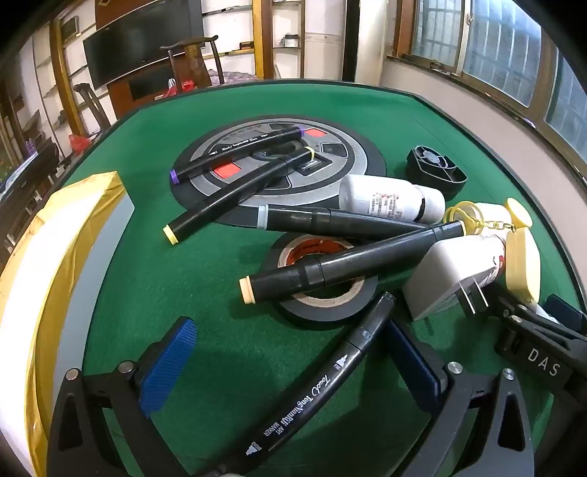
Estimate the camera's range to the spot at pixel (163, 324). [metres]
around 0.111 metres
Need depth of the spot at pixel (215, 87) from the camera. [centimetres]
around 45.1 centimetres
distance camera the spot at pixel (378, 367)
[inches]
around 3.8 inches
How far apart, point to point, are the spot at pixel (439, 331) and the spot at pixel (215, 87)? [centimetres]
around 66.0 centimetres
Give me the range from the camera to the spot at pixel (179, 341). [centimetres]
around 8.8 centimetres
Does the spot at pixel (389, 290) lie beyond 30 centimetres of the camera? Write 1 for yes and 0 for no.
0
